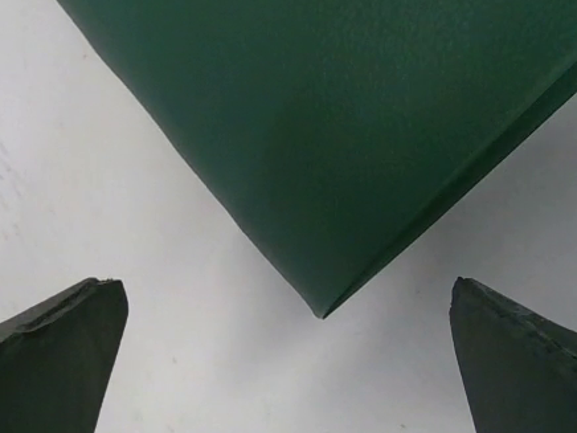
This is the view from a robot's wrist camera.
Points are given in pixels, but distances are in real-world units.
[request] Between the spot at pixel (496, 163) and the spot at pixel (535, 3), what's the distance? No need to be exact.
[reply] ~4 centimeters
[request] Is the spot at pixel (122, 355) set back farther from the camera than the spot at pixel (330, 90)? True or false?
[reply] True
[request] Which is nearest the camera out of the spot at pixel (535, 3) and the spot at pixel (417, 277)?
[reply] The spot at pixel (535, 3)
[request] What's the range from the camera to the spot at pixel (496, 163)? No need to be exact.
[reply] ~16 centimeters
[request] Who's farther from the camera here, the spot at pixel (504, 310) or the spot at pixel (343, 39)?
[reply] The spot at pixel (343, 39)
